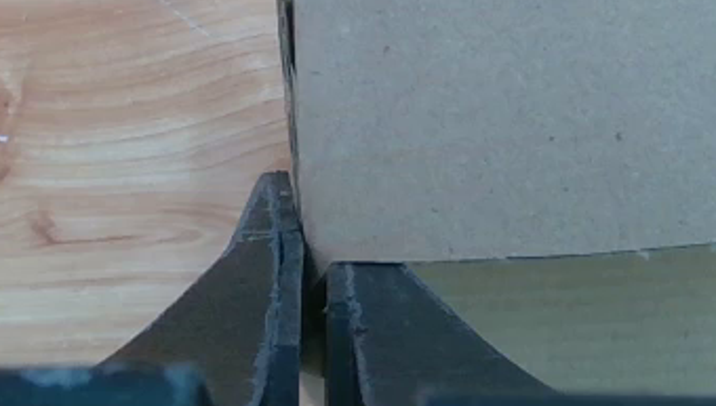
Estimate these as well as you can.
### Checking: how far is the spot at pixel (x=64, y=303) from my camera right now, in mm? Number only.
210

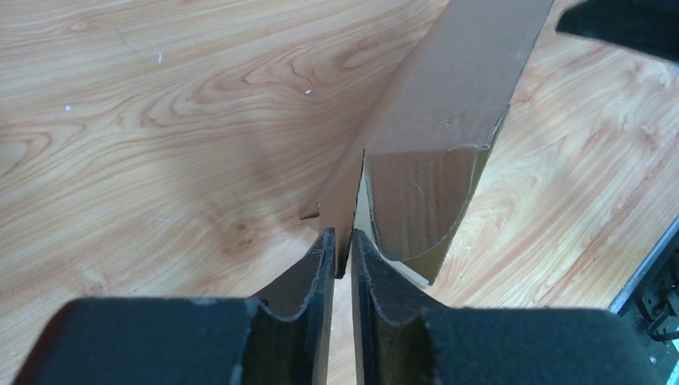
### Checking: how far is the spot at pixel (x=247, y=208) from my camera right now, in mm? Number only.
244

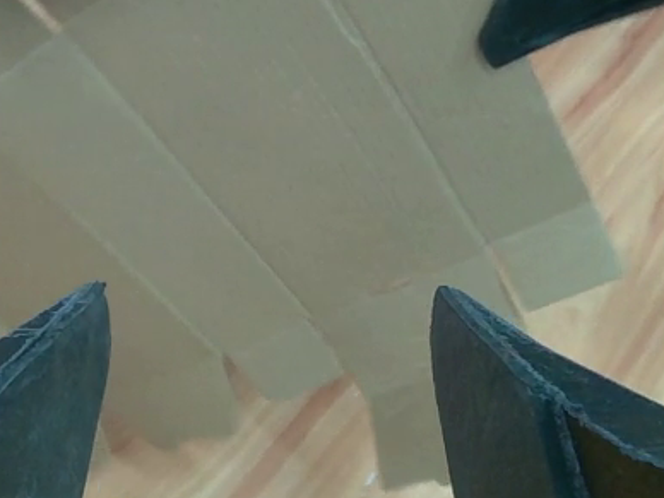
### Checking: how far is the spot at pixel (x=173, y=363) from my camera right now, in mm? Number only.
369

